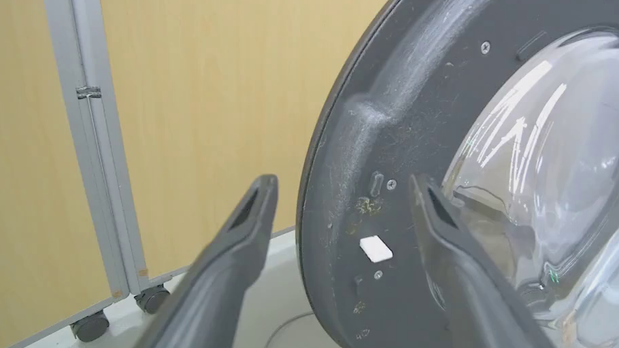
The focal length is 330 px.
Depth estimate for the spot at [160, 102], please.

61.9 cm

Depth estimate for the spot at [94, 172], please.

60.3 cm

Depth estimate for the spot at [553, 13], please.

20.2 cm

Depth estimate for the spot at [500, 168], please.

21.4 cm

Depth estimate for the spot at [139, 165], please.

64.1 cm

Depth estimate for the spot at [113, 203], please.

64.0 cm

